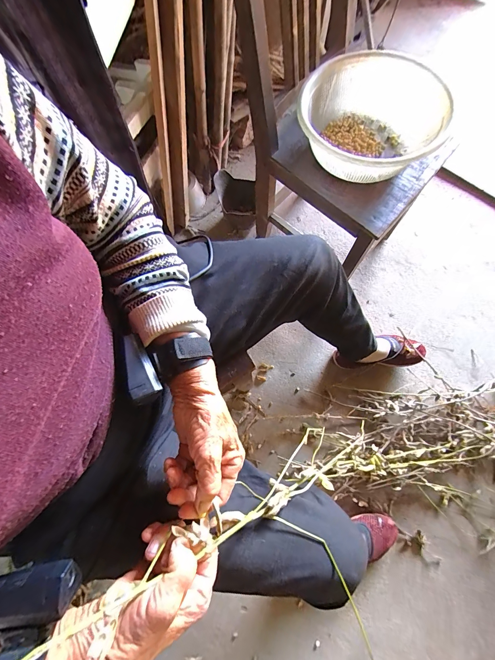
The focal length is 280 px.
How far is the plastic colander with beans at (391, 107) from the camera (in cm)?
55.1
